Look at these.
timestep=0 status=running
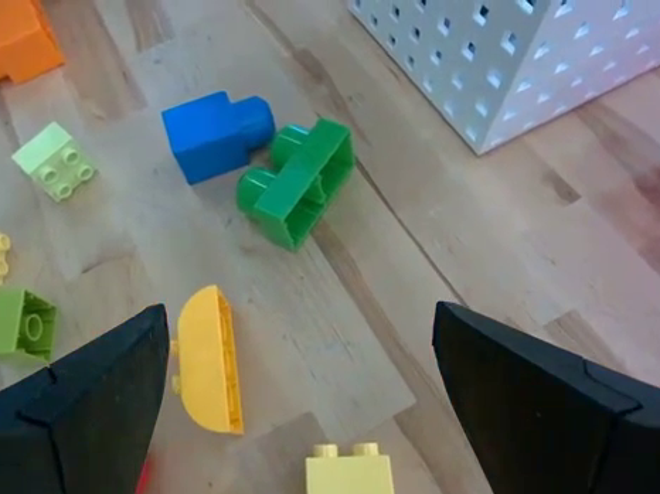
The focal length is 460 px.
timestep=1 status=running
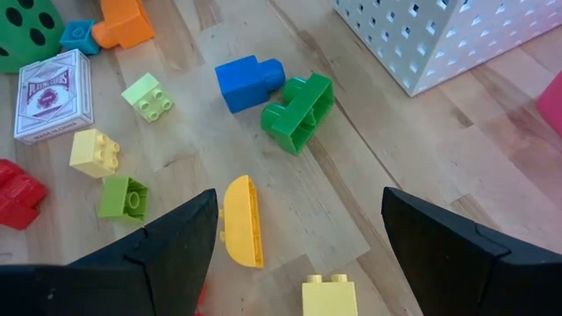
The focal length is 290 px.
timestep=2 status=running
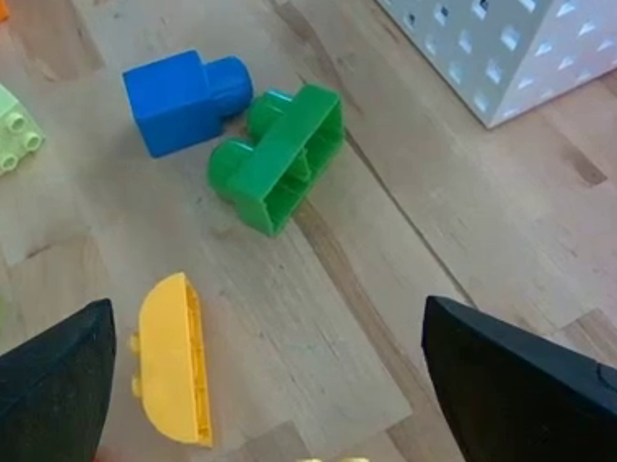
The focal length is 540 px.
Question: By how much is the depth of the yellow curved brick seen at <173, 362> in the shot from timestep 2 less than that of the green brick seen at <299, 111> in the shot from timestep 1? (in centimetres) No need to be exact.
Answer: 3

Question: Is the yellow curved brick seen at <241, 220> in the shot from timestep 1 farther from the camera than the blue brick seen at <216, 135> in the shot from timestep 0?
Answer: no

